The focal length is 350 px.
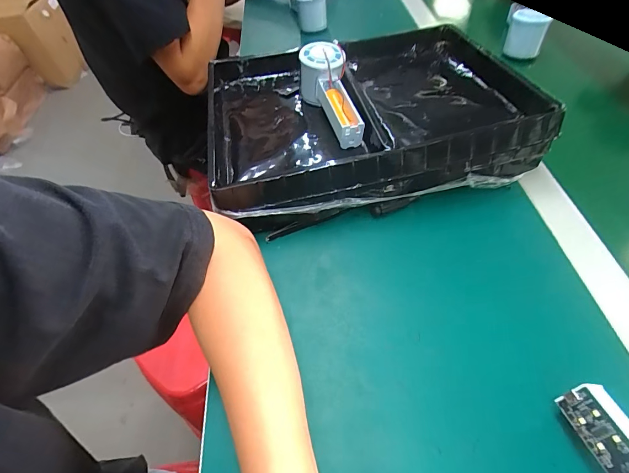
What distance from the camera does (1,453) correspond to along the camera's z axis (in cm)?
20.3

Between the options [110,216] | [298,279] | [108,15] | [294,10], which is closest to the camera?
[110,216]

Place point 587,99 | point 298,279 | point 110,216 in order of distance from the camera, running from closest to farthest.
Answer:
point 110,216 < point 298,279 < point 587,99

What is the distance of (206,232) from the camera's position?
0.281 metres

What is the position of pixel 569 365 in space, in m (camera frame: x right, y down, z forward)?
(0.209, 0.106, 0.285)

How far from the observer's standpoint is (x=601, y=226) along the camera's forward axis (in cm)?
137.2

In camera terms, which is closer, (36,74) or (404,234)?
(404,234)

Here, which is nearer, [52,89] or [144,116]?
[144,116]

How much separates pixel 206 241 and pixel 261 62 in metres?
0.366

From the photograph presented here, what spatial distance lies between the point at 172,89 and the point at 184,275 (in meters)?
0.556

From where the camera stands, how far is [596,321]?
0.305 m

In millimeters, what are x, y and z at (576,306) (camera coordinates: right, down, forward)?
(237, 63, 315)

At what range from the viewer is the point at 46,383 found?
0.828ft

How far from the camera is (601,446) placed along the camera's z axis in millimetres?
227

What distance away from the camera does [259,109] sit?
484mm

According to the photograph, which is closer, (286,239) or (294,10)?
(286,239)

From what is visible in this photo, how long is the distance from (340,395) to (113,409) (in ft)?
3.124

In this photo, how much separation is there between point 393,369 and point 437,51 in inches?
19.10

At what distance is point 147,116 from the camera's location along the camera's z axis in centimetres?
79.1

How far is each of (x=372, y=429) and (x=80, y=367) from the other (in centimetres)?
21.9

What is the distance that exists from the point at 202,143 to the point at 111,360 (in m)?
0.618

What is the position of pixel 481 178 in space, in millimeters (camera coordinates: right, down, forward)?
(188, -66, 392)

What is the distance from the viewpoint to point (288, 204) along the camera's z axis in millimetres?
358
